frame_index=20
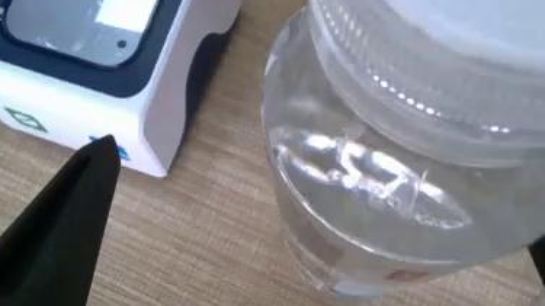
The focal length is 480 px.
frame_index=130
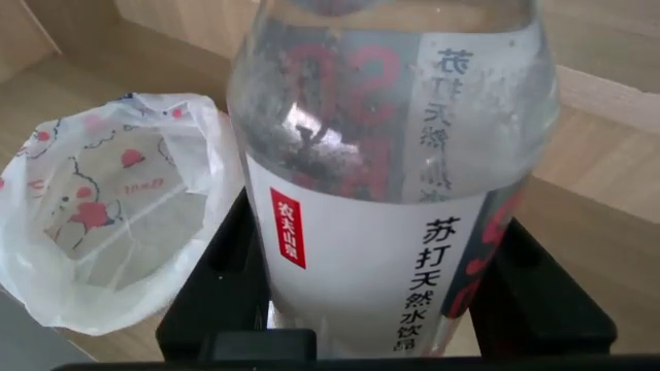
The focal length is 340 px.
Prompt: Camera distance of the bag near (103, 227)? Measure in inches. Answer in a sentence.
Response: From the lens, the bag near (103, 227) is about 17.2 inches away.

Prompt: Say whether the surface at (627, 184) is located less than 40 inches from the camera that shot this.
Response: Yes.

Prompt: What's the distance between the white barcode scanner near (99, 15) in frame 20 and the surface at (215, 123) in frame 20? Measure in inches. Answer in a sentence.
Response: A string stretched from the white barcode scanner near (99, 15) in frame 20 to the surface at (215, 123) in frame 20 would measure 3.1 inches.

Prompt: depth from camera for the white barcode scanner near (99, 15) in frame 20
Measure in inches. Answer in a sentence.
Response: From where the picture was taken, the white barcode scanner near (99, 15) in frame 20 is about 7.8 inches away.

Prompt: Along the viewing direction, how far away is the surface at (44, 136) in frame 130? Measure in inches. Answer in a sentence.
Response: The estimated depth of the surface at (44, 136) in frame 130 from the camera is 15.7 inches.

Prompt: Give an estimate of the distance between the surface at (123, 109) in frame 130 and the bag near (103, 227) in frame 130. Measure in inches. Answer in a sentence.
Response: The surface at (123, 109) in frame 130 and the bag near (103, 227) in frame 130 sit about 6.3 inches from each other.

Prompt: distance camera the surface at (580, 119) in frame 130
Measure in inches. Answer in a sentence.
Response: The depth at the surface at (580, 119) in frame 130 is 15.9 inches.

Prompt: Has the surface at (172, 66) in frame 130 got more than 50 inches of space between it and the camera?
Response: No.

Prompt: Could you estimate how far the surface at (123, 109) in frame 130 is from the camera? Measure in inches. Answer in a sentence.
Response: The surface at (123, 109) in frame 130 appears at a camera distance of 17.9 inches.

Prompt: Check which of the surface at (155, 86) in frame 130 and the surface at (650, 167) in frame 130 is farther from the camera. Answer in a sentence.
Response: In terms of distance to the camera, between the surface at (155, 86) in frame 130 and the surface at (650, 167) in frame 130 the larger belongs to the surface at (155, 86) in frame 130.

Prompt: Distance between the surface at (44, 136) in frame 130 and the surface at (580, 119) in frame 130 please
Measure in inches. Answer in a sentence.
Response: From the surface at (44, 136) in frame 130 to the surface at (580, 119) in frame 130 it is 25.5 inches.

